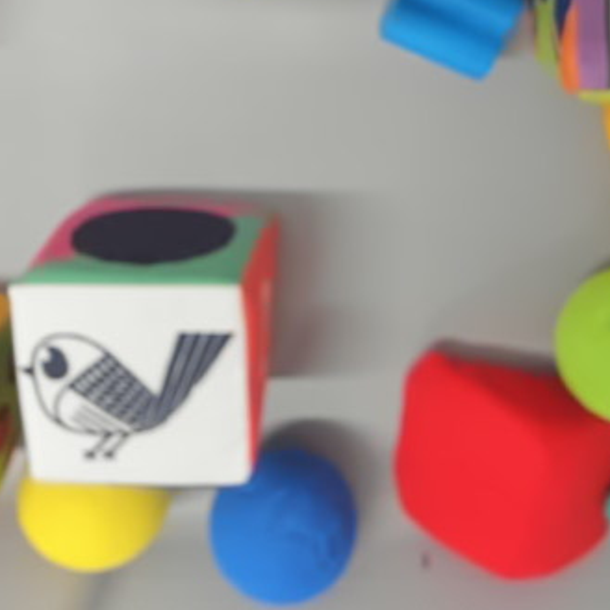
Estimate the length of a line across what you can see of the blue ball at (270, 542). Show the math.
Physical size ≈ 6.0 cm
Endpoints: (229, 579), (343, 479)
Apparent size = √((343 - 229)² + (579 - 479)²) = 152 px
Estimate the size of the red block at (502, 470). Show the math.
Physical size ≈ 8.5 cm
Endpoints: (400, 449), (606, 493)
Apparent size = √((606 - 400)² + (493 - 449)²) = 211 px
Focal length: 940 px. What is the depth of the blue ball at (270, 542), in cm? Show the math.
Distance = focal length × physical size / apparent size = 940 × 6.0 / 152 = 37.1 cm
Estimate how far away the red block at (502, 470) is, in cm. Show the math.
Distance = focal length × physical size / apparent size = 940 × 8.5 / 211 = 37.9 cm
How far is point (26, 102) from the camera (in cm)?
37.3
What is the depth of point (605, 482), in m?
0.384
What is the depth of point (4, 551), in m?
0.433
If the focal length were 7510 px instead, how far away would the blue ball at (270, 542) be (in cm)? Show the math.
Distance = focal length × physical size / apparent size = 7510 × 6.0 / 152 = 296.4 cm
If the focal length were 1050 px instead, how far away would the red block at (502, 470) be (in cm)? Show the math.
Distance = focal length × physical size / apparent size = 1050 × 8.5 / 211 = 42.3 cm
